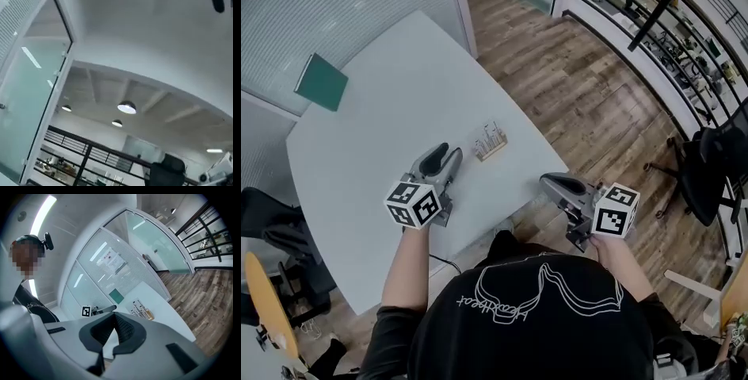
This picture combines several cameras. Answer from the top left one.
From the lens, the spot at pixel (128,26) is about 8.1 feet away.
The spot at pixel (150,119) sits 20.6 feet from the camera.
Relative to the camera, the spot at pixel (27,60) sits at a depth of 5.8 feet.
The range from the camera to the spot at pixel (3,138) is 4.1 feet.
